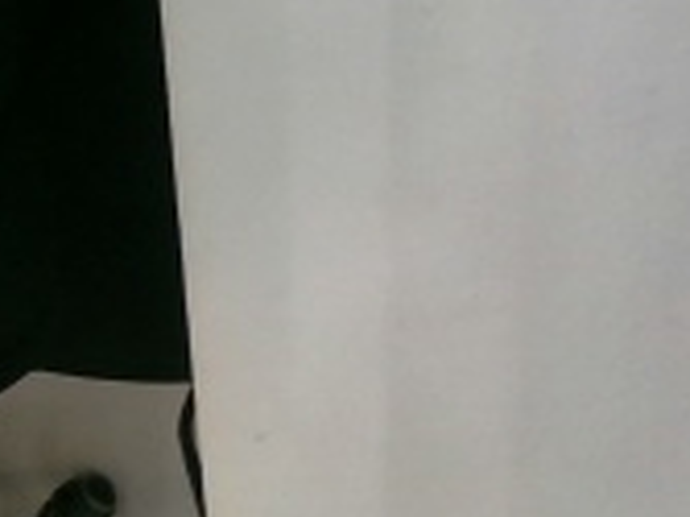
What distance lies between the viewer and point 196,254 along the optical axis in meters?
0.273

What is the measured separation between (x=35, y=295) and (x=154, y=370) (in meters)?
0.066

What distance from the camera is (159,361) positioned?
0.413 m

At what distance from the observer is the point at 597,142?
0.854ft

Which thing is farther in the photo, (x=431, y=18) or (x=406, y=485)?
(x=406, y=485)

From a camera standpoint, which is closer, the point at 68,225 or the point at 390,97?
the point at 390,97

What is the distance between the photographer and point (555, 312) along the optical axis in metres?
0.269

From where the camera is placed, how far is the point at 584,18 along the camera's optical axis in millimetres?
255

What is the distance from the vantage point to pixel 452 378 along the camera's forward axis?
10.80 inches

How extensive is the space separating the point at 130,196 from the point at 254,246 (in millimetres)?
135

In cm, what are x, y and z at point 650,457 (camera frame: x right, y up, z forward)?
(9.0, -5.9, 27.4)

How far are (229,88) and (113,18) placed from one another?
6.38 inches

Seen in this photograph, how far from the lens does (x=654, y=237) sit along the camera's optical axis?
264mm

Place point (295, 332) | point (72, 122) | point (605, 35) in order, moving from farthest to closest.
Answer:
point (72, 122), point (295, 332), point (605, 35)

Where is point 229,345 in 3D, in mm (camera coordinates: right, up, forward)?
(-36, -27, 277)

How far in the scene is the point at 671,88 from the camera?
0.842ft

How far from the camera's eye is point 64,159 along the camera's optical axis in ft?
1.255

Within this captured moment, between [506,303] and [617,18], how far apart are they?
0.280 ft

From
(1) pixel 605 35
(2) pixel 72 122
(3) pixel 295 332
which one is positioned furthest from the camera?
(2) pixel 72 122

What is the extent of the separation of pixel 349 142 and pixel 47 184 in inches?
6.89

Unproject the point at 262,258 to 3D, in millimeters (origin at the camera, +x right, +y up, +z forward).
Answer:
(-26, 0, 272)

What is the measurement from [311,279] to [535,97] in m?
0.083

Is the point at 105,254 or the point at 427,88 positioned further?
the point at 105,254
